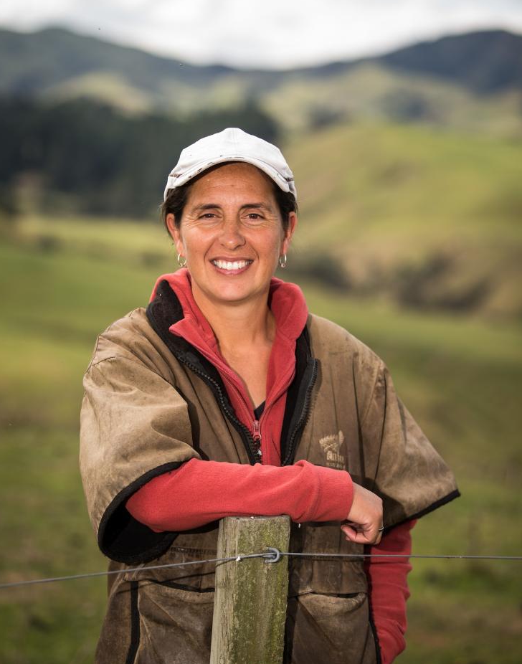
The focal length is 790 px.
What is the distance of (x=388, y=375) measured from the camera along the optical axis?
9.23 ft

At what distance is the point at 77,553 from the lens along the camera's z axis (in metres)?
10.5

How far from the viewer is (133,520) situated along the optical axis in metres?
2.34

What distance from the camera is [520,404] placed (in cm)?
2885

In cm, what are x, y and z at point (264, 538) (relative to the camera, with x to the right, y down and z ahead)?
(1, 55, 208)

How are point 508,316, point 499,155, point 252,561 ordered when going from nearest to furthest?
point 252,561 < point 508,316 < point 499,155

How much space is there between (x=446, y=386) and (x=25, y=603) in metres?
22.9

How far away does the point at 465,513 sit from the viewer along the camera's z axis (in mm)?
14570

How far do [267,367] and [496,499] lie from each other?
14288 millimetres

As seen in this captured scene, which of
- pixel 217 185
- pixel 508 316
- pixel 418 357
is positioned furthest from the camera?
pixel 508 316

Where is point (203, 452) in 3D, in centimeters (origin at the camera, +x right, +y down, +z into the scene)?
(-18, 37, 245)

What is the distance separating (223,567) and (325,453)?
0.61 m

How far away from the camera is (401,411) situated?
2.82 m

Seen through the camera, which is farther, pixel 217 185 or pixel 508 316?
pixel 508 316

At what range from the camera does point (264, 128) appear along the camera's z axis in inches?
2905

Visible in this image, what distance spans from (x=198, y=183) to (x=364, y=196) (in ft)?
240

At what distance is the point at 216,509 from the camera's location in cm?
211

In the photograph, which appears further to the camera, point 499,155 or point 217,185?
point 499,155

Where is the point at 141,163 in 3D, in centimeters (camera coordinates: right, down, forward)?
(-1112, -1573, 7359)

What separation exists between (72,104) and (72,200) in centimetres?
1467

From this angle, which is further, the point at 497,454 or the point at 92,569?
the point at 497,454

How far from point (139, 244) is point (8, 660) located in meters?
44.2

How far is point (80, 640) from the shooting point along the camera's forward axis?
7.96 metres
